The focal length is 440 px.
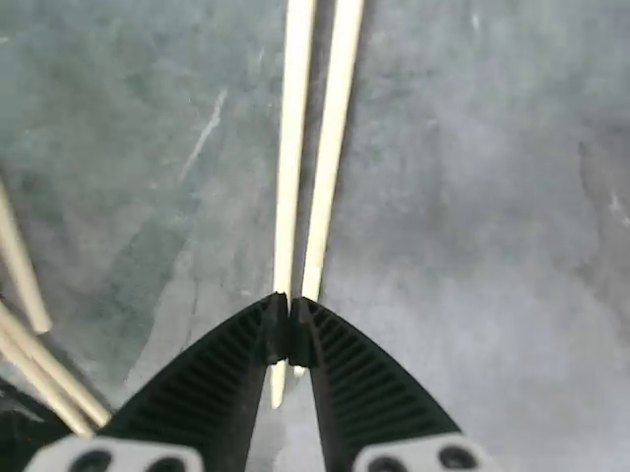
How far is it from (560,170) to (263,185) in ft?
0.27

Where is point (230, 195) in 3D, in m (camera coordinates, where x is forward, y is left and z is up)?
(0.131, 0.028, 0.012)

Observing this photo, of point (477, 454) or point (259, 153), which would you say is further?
point (259, 153)

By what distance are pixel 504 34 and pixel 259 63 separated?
56 millimetres

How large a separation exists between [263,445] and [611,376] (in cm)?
15.7

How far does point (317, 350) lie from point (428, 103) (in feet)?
0.22

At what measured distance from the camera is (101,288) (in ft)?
0.52

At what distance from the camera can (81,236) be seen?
0.14 metres

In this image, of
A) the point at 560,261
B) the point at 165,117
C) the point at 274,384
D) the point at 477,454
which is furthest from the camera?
the point at 274,384

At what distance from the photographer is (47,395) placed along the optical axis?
0.625ft

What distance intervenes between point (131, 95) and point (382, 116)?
64 millimetres

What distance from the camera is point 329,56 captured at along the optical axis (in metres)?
0.10

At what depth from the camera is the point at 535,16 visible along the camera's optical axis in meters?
0.10

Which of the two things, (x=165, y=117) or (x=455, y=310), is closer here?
(x=165, y=117)

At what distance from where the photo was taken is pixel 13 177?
13.1cm

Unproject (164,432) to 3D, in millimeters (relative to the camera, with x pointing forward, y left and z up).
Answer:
(80, 29, -35)

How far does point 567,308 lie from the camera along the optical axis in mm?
152

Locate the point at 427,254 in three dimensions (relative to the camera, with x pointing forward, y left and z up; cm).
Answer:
(14.1, -3.2, -0.6)

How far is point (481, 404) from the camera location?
18.8cm

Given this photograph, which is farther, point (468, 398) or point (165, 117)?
point (468, 398)

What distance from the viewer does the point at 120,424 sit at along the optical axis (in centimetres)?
7.9

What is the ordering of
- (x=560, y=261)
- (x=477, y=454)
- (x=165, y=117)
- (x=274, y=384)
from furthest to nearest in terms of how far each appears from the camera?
(x=274, y=384) → (x=560, y=261) → (x=165, y=117) → (x=477, y=454)

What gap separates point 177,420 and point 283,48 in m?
0.08
